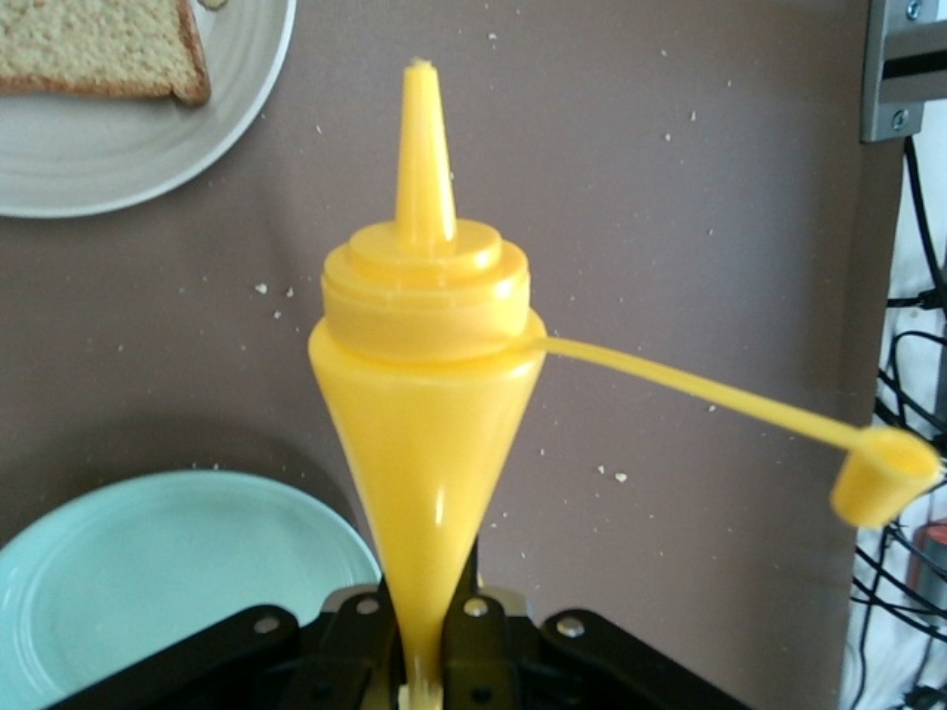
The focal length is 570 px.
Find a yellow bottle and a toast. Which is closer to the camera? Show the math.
Yellow bottle: pixel (425, 385), depth ~ 9.8 cm
Toast: pixel (83, 48), depth ~ 20.8 cm
Compare the depths: 9.8 < 20.8
Answer: yellow bottle
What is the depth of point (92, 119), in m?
0.228
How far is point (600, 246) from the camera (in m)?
0.324
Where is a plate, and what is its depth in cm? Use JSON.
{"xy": [150, 558], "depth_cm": 28.9}
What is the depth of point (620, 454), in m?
0.373
